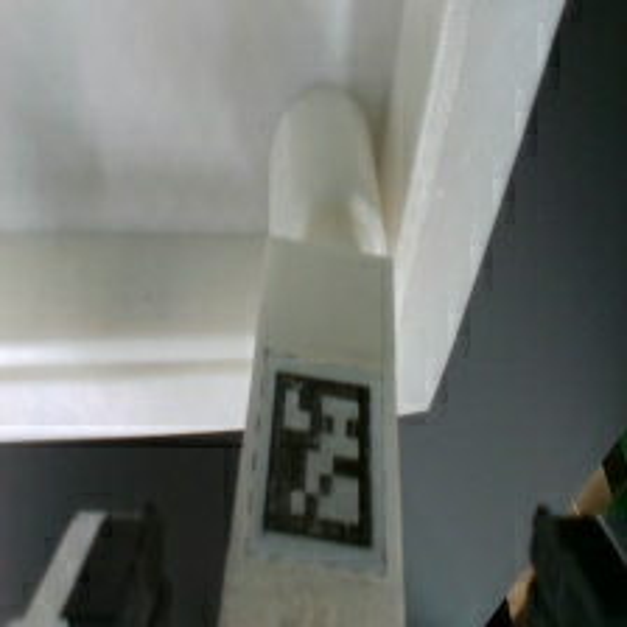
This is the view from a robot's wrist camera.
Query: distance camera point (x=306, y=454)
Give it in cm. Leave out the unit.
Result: 8.6
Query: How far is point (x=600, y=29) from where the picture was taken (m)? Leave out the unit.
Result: 0.133
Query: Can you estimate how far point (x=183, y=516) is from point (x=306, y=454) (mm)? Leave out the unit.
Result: 185
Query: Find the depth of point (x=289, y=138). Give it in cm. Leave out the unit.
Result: 12.8
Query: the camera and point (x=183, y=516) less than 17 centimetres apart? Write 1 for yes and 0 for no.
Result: 0
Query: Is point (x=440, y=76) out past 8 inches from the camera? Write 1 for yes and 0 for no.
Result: 0
